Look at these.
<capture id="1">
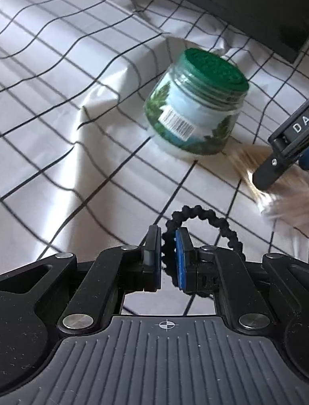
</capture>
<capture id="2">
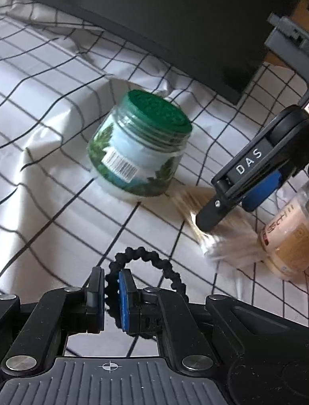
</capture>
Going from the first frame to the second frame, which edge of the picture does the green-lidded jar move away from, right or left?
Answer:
Right.
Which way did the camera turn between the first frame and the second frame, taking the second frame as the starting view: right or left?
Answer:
Left.
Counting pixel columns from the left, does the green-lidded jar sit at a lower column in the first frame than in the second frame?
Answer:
No.
